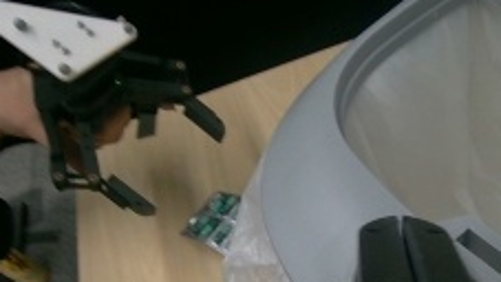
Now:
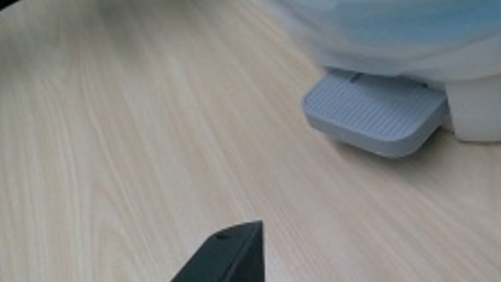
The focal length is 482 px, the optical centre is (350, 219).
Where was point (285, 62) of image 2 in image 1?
out of view
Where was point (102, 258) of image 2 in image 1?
out of view
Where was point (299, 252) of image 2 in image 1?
out of view
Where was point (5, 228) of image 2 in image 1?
out of view
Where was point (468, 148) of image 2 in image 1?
out of view
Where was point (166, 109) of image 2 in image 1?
out of view
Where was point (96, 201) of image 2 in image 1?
out of view
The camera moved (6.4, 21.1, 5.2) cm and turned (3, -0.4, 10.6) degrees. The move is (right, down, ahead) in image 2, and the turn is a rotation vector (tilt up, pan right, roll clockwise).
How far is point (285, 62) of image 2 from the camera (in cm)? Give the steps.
Same point in image 1: out of view, so can't triangulate
Depth: about 30.9 cm
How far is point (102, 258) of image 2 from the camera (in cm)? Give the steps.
Same point in image 1: out of view, so can't triangulate
Depth: about 25.4 cm
